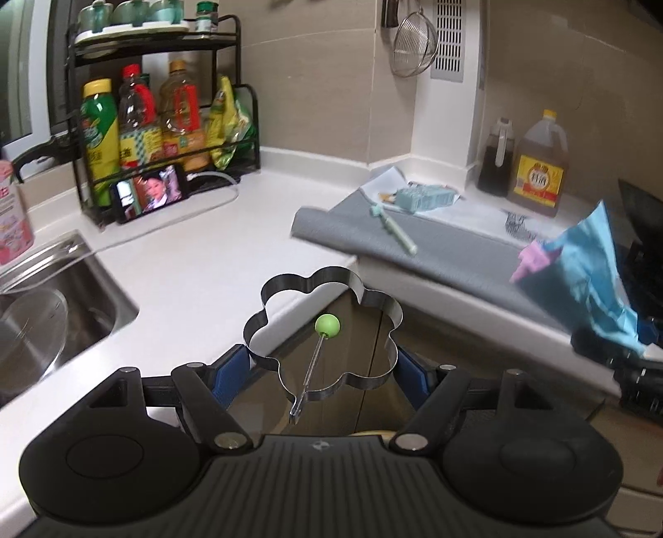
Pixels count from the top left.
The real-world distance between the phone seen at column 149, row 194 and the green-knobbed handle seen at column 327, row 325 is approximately twenty inches.
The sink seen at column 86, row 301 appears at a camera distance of thirteen inches.
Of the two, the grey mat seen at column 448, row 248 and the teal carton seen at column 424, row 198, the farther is the teal carton.
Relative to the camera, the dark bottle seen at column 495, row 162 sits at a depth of twenty-five inches.
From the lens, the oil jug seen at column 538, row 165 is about twenty-two inches away.
